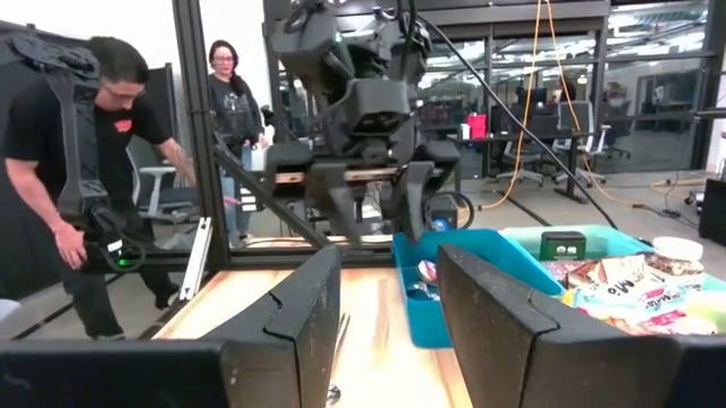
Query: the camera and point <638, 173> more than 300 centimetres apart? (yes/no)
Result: Yes.
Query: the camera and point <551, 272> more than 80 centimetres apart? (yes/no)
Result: No.
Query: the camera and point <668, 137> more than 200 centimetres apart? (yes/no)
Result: Yes.
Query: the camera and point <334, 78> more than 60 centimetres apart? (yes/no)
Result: No.
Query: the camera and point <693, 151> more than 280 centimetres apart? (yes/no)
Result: Yes.
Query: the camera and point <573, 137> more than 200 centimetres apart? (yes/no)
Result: Yes.
